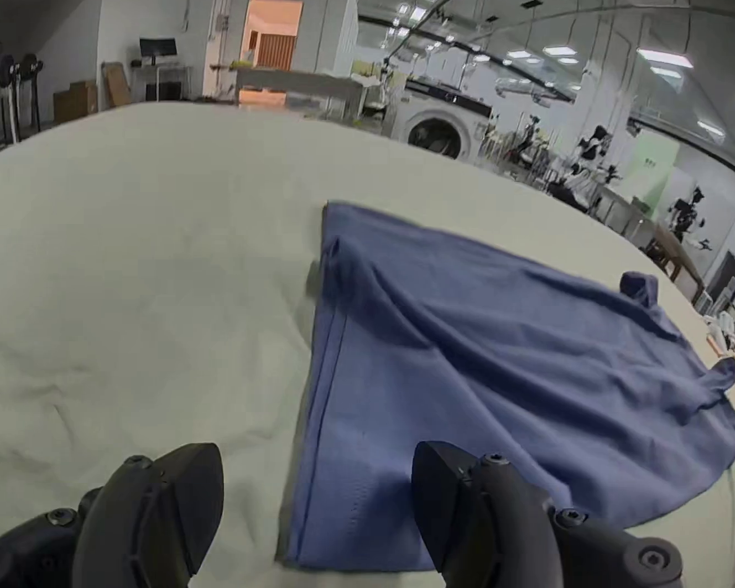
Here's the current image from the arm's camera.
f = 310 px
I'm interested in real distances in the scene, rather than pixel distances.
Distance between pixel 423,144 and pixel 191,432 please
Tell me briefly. Just about 2.126 m.
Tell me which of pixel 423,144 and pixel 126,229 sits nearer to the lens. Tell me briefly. Pixel 126,229 sits closer.
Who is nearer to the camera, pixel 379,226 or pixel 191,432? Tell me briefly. Closer: pixel 191,432
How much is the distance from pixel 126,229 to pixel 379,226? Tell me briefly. 0.218 m
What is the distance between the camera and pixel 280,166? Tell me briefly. About 0.384 m from the camera.
